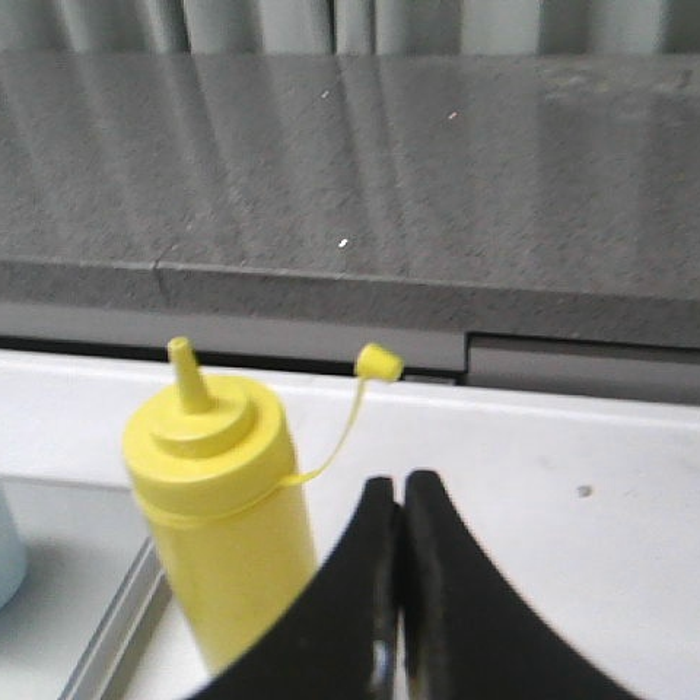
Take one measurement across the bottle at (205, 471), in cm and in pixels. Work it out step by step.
Actual size: about 7.9 cm
Edges: (123, 436), (307, 516)
Apparent size = sqrt((307 - 123)^2 + (516 - 436)^2) = 201 px
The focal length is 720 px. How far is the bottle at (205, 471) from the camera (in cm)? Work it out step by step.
Depth = focal length * actual size / apparent size = 720 * 7.9 / 201 = 28.3 cm
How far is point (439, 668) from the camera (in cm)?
6.9
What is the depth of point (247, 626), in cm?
29.0
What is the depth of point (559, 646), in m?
0.071
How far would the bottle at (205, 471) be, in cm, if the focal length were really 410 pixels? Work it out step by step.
Depth = focal length * actual size / apparent size = 410 * 7.9 / 201 = 16.1 cm
